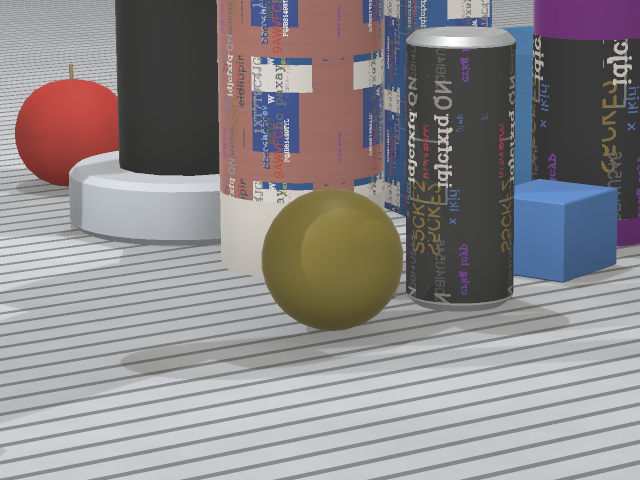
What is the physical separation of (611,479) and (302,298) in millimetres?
237

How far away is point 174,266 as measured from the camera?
1200 mm

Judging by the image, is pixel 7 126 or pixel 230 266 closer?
pixel 230 266

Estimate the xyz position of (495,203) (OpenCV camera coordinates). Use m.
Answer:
(0.085, -0.018, 1.086)

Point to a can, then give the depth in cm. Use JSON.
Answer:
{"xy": [460, 167], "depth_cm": 107.7}

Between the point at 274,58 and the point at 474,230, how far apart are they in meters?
0.146

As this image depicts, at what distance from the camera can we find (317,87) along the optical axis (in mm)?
1149

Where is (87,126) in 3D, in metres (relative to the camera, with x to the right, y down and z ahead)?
(-0.144, -0.070, 1.396)

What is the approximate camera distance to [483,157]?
1.078 metres

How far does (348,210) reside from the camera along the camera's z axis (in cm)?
103.4

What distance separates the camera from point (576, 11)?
3.989ft

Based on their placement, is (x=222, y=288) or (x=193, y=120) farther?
(x=193, y=120)

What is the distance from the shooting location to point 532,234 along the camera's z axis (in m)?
1.160

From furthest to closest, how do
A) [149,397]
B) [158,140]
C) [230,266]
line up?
[158,140], [230,266], [149,397]

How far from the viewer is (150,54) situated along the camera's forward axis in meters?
1.260

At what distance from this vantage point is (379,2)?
3.829 ft

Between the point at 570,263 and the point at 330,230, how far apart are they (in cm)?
18.1

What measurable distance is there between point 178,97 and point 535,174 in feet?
0.670
